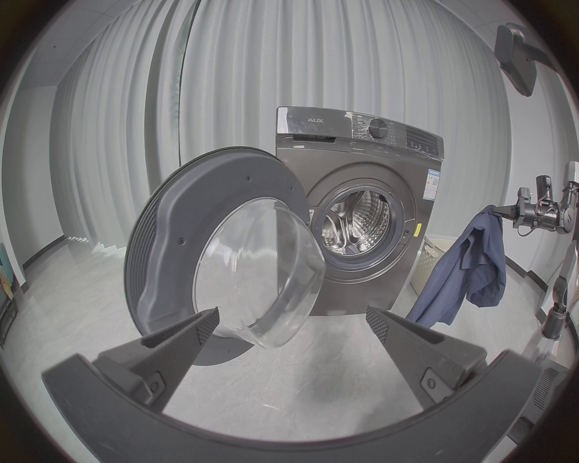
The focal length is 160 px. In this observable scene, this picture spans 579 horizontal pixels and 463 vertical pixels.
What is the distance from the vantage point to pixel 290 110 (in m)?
0.37

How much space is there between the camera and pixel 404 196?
46.3cm

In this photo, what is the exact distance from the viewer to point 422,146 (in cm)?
37.7

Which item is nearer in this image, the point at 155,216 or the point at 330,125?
the point at 155,216

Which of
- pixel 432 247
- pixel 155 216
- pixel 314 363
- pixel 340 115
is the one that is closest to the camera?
pixel 155 216

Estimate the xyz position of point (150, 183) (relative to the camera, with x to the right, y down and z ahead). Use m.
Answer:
(-0.971, -0.330, 0.844)

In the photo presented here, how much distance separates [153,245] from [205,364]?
9.20 inches

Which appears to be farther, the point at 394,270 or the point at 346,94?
the point at 346,94

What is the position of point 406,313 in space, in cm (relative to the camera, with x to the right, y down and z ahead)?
(64.9, 45.6, 67.8)

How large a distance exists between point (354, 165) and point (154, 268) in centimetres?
51.9

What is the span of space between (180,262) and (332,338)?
694mm

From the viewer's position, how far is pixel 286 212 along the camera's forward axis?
0.32m

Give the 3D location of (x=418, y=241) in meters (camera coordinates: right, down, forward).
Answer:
(0.521, 0.043, 0.522)

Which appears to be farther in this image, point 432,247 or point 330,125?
point 432,247

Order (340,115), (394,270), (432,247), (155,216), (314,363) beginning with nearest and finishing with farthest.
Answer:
(155,216)
(340,115)
(314,363)
(394,270)
(432,247)

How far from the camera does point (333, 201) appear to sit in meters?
0.48

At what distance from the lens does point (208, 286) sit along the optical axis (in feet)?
0.64

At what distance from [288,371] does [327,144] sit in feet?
2.58

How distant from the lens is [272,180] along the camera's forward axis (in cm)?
27.5

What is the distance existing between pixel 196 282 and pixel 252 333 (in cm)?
10.8

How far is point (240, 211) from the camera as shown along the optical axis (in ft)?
0.75

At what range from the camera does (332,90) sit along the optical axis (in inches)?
29.50

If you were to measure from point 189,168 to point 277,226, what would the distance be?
0.19m
